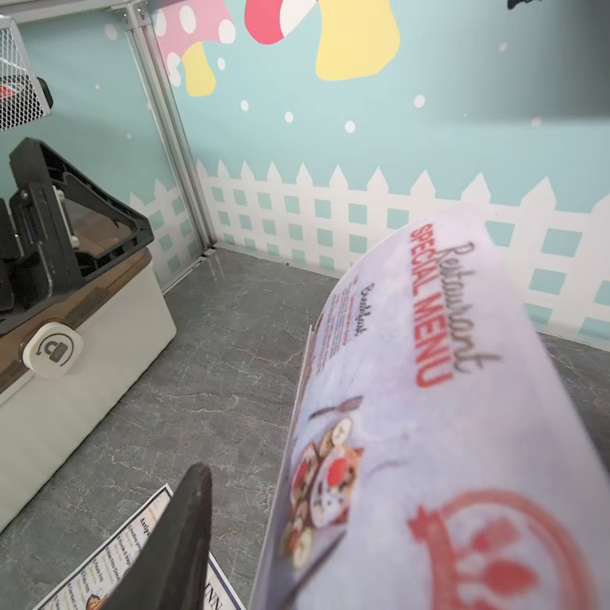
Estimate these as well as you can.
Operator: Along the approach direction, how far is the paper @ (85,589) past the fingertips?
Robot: ~10.1 cm
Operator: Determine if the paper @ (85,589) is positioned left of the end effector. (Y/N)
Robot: Y
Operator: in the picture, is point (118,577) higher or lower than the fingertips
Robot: lower
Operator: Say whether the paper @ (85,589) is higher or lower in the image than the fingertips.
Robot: lower
